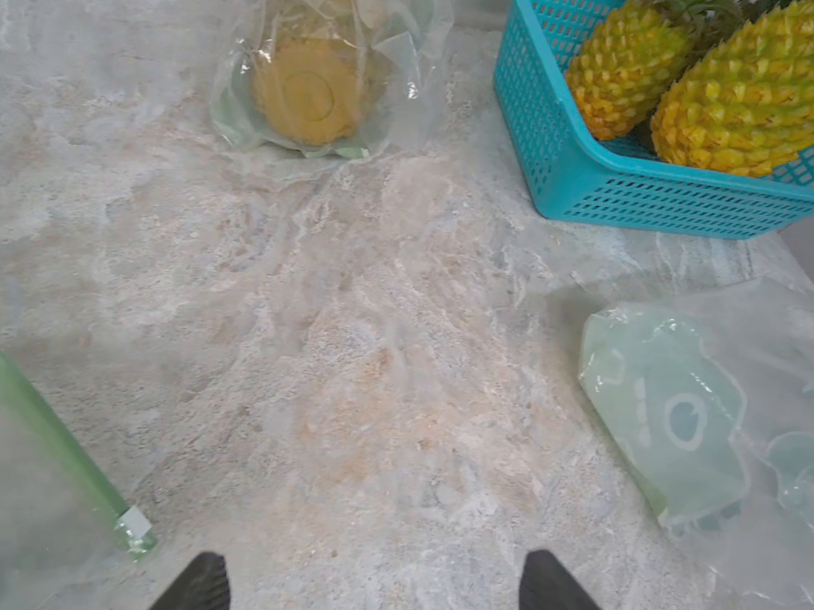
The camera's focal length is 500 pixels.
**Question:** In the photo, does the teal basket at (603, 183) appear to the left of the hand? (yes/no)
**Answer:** no

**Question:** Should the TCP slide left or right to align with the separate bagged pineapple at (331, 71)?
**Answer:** In this image, the separate bagged pineapple at (331, 71) sits on the gripper's left.

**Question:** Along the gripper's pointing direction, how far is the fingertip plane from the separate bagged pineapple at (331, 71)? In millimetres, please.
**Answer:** The fingertips would come level with the separate bagged pineapple at (331, 71) after a forward move of 295 millimetres.

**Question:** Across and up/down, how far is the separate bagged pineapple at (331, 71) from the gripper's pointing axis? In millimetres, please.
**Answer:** To center the separate bagged pineapple at (331, 71) on the tool axis, the gripper moves 31 millimetres left and 55 millimetres up.

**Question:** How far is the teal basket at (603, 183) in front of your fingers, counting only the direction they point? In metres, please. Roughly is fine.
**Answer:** The teal basket at (603, 183) lies ahead of the gripper tips, along the gripper axis, by 0.34 metres.

